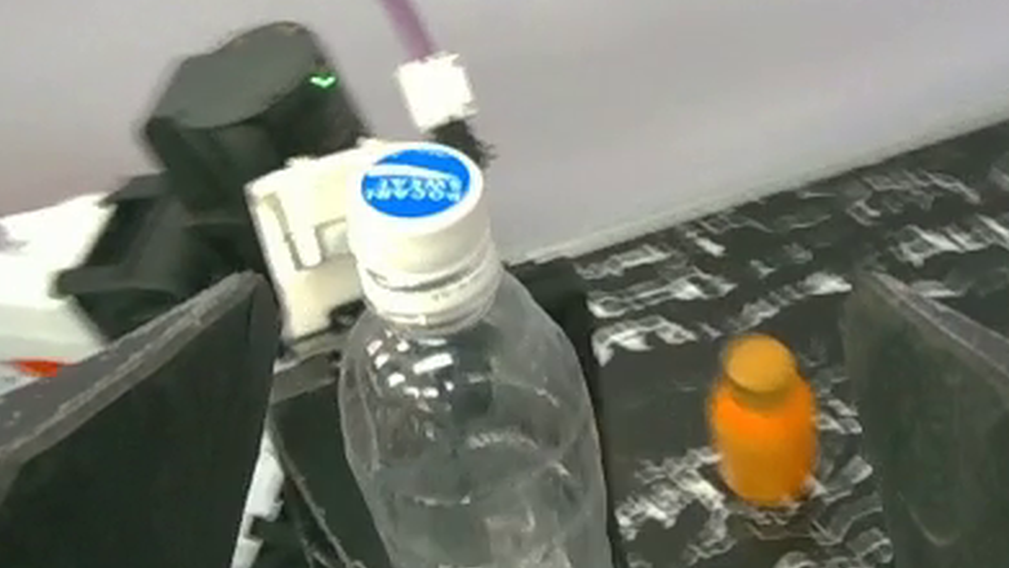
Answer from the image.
Input: Teleop here, how wide is the cap near (416, 225) so I can set the jaws, in centimeters? Tell me briefly.
Output: Just about 2.9 centimetres.
Input: How wide is the short orange plastic bottle, so I know how far to open the claw, in centimeters? Tell me briefly.
Output: roughly 6.5 centimetres
Input: How far is the short orange plastic bottle from me, looking through this camera, in centimeters? Use a full sentence.
Output: The camera is 59.5 centimetres from the short orange plastic bottle.
Input: Estimate the distance between the camera and the cap near (416, 225). Use centimeters. Tell me briefly.
Output: Depth: 20.7 centimetres.
